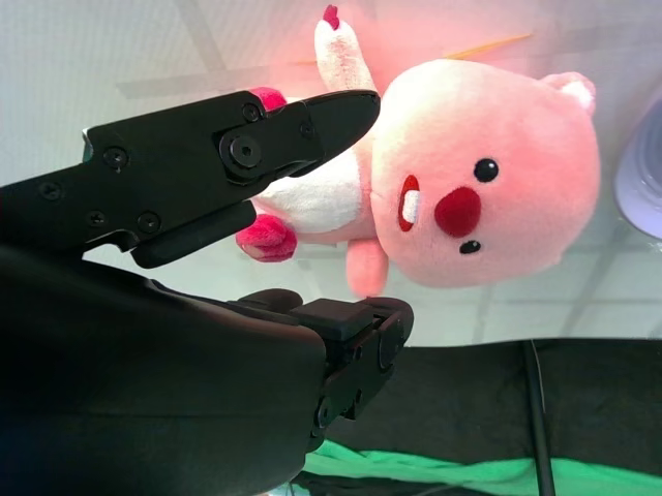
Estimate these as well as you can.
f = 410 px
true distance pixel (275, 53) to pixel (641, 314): 41.4 centimeters
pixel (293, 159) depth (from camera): 9.0 centimeters
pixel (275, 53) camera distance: 21.8 centimeters
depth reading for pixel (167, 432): 6.2 centimeters
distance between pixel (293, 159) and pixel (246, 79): 16.7 centimeters
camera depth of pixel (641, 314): 39.6 centimeters
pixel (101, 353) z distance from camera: 5.5 centimeters
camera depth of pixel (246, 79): 23.1 centimeters
